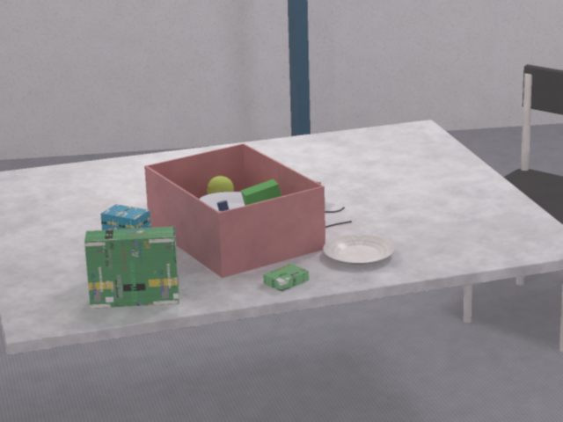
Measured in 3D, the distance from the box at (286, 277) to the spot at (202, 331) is 5.5 feet.
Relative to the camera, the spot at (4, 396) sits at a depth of 14.6 feet.
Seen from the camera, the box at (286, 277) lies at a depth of 10.6 feet.
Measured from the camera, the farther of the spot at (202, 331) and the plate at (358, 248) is the spot at (202, 331).
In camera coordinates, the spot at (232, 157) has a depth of 12.1 feet.
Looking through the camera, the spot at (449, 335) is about 15.6 feet away.
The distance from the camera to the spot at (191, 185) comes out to 11.9 feet.
